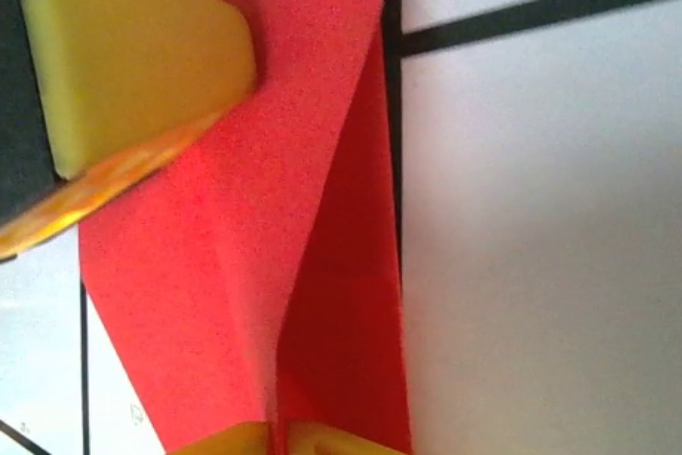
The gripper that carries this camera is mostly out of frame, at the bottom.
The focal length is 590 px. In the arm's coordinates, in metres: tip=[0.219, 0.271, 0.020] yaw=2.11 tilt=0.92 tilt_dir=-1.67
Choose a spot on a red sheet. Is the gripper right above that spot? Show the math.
Red sheet: at (234, 215)
Where the gripper would land: (322, 436)
Offset right in the image ≈ -0.015 m
Offset up in the image ≈ 0.038 m
Image right, in the arm's axes = (cos(yaw), sin(yaw)) = (cos(2.11), sin(2.11)) = (-0.513, 0.858)
Image up, in the arm's axes = (-sin(yaw), cos(yaw)) = (-0.858, -0.513)
Move = offset right × image right + offset up × image up = -0.015 × (-0.513, 0.858) + 0.038 × (-0.858, -0.513) = (-0.025, -0.032) m
Target = tip + move = (0.219, 0.271) + (-0.025, -0.032) = (0.194, 0.239) m
Distance to move = √((-0.025)² + (-0.032)²) = 0.041 m
Lined up (within 0.02 m)? 0.041 ≥ 0.02, so no
